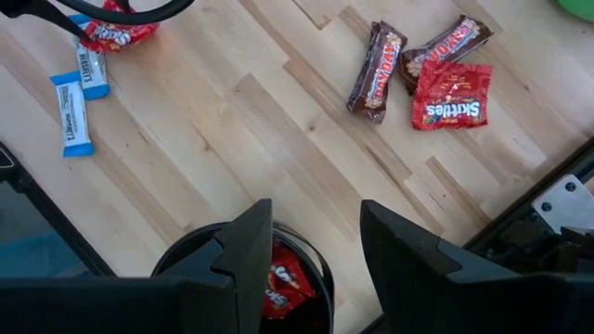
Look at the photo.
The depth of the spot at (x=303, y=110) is 33.3 centimeters.
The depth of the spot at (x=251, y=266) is 6.9 centimeters.
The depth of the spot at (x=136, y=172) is 34.7 centimeters.
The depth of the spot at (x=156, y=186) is 34.6 centimeters.
